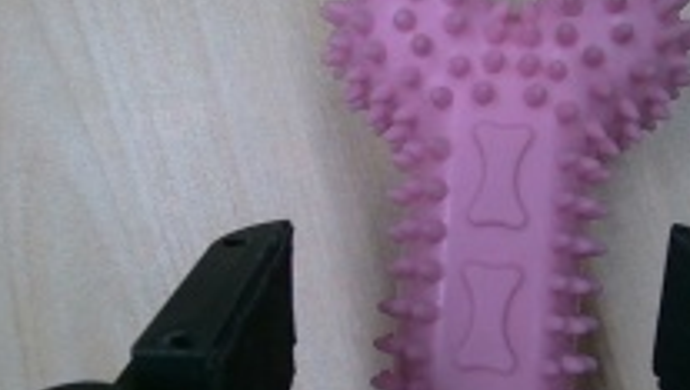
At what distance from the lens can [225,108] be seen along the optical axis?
142mm

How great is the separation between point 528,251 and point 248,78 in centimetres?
6.7

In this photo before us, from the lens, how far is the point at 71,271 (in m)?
0.143

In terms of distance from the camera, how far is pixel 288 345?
9.5cm

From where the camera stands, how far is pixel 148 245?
0.462 ft

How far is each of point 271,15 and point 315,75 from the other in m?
0.015

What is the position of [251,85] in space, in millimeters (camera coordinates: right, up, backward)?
(-17, 21, -141)

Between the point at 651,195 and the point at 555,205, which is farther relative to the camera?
the point at 651,195

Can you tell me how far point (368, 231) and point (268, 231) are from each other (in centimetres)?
4.1

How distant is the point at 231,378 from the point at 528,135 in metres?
0.057

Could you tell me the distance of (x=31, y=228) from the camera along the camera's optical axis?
14.5 centimetres

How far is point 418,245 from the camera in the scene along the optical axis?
108 mm

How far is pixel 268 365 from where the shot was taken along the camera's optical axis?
0.085 m

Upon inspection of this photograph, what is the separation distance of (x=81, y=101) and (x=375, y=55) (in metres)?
0.066

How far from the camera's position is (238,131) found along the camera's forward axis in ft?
0.461

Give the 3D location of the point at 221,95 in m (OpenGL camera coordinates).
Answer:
(-0.023, 0.019, -0.142)

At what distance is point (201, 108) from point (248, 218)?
23mm

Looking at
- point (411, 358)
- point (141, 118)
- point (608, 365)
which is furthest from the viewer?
point (141, 118)

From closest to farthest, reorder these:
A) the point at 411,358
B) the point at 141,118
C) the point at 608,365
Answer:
1. the point at 411,358
2. the point at 608,365
3. the point at 141,118

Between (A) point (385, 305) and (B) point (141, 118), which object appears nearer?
(A) point (385, 305)

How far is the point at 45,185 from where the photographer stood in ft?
0.478

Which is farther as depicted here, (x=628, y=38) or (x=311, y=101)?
(x=311, y=101)

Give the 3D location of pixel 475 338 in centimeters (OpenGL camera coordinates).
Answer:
(1.9, -2.1, -10.2)
